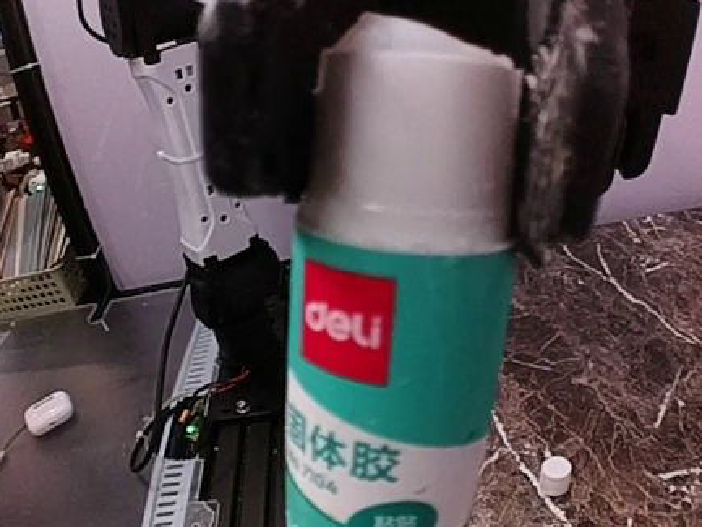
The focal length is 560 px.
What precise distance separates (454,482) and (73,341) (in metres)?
0.752

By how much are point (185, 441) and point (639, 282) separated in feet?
1.752

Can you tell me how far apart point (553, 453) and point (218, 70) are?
45.4 cm

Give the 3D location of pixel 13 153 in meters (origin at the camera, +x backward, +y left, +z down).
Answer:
(-1.046, 0.736, -0.242)

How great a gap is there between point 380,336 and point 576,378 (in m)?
0.501

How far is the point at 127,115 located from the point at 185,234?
0.285 meters

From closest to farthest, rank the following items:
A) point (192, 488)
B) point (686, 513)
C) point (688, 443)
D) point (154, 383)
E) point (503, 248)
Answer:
point (503, 248)
point (686, 513)
point (688, 443)
point (192, 488)
point (154, 383)

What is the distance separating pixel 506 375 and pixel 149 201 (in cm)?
51.8

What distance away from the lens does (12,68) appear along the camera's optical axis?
0.605 m

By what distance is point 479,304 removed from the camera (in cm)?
4.7

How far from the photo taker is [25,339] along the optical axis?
0.719 m

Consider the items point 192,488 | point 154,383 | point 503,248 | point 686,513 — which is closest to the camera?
point 503,248

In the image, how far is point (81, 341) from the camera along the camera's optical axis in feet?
2.259

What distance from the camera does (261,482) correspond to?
444 mm

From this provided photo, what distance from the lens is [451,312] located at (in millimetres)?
47

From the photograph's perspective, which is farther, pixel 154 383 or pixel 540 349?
pixel 154 383

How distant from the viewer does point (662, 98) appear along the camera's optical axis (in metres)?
0.109

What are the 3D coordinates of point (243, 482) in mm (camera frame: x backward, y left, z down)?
(-447, 93, 187)

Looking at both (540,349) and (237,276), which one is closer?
(237,276)

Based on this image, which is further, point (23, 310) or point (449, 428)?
point (23, 310)

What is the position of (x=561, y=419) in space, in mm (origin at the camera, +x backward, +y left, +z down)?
(-450, -184, 136)

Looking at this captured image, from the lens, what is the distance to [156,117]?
0.437 metres

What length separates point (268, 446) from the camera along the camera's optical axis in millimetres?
482
